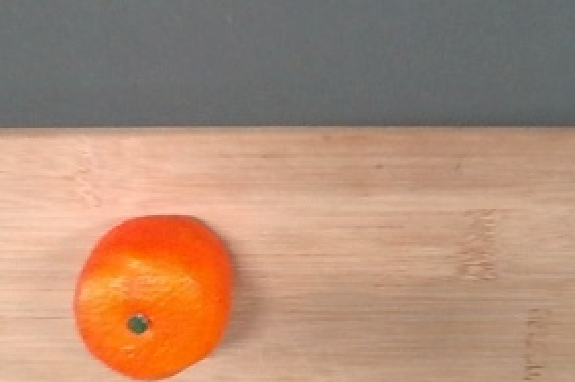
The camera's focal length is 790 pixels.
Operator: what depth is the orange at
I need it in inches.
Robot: 13
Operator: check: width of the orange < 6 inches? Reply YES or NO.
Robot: YES
